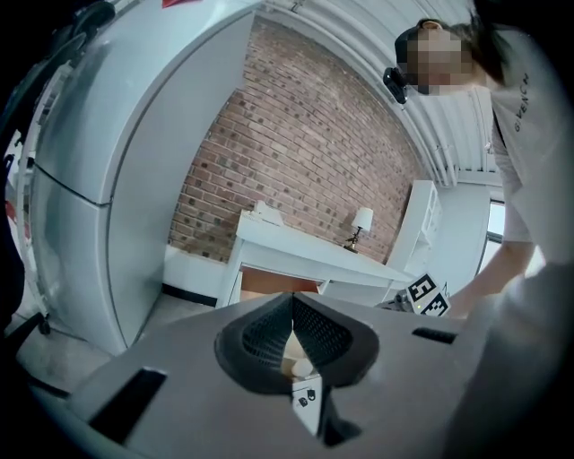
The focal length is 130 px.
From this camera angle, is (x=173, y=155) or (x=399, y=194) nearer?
(x=173, y=155)

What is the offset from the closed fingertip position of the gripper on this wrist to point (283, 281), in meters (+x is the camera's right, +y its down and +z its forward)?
(-0.025, 0.123, 0.311)

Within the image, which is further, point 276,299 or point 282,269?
point 282,269

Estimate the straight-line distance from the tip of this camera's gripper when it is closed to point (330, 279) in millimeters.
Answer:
398

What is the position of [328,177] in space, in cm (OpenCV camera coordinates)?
(30.3, -39.0, 98.1)

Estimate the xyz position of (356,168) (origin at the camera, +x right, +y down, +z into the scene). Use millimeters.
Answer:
(586, -522, 1055)

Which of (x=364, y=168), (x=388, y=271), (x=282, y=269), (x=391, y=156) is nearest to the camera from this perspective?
(x=282, y=269)

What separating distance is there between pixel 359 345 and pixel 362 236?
140.5 cm

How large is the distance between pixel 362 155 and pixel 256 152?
929 millimetres

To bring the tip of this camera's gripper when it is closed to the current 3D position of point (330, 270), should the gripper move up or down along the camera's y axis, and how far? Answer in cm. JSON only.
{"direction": "down", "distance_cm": 9.0}

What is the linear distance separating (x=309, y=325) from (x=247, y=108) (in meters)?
1.062

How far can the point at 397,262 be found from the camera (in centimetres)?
130.4

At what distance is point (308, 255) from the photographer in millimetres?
349

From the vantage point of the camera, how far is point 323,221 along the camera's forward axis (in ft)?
3.446

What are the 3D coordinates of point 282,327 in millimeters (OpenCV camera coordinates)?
(-4, 71, 84)

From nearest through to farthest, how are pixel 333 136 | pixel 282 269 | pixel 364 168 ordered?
pixel 282 269
pixel 333 136
pixel 364 168

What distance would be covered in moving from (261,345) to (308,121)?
1.144m

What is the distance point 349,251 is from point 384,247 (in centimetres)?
83.3

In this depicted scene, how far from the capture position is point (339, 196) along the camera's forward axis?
3.458ft

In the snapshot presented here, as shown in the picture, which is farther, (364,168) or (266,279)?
(364,168)

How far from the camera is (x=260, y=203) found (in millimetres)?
700

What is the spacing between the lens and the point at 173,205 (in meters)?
0.587

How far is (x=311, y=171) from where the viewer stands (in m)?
0.925

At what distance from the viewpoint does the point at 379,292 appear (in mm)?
668

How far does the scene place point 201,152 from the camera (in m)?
0.659

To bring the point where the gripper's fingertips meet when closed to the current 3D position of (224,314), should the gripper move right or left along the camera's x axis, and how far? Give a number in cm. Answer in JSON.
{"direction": "left", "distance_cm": 4.5}

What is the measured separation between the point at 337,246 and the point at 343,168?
2.104 feet
